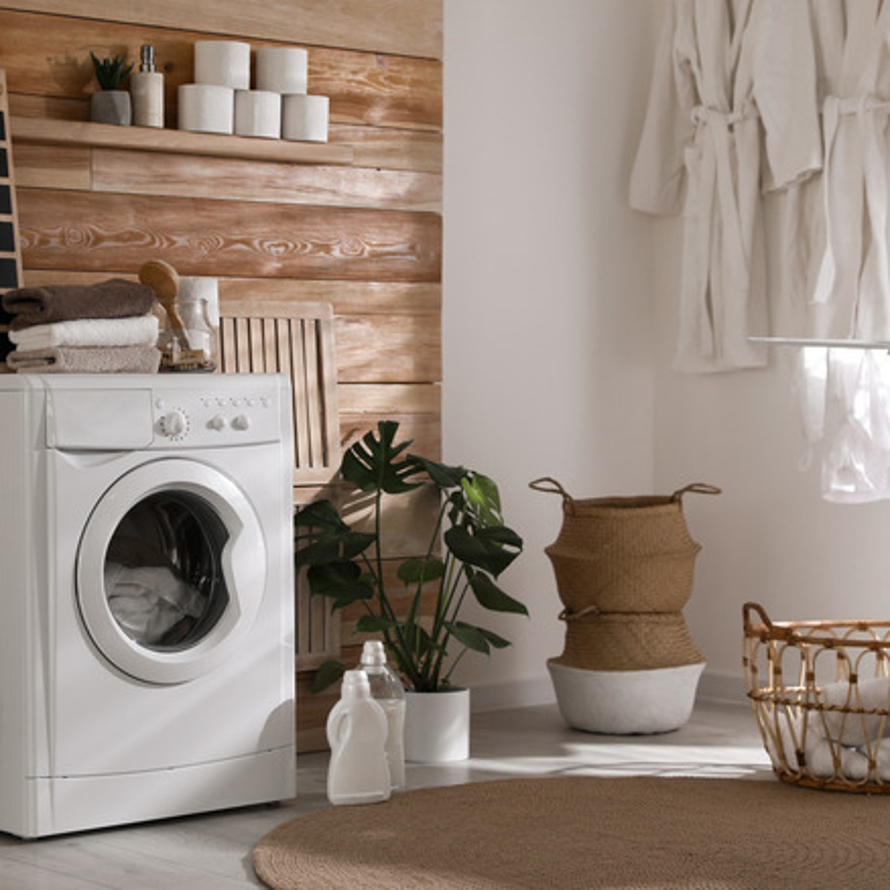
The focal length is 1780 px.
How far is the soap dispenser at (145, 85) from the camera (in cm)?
372.1
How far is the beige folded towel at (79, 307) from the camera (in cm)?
323.6
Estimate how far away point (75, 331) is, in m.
3.22
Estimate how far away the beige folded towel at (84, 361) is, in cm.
323.4
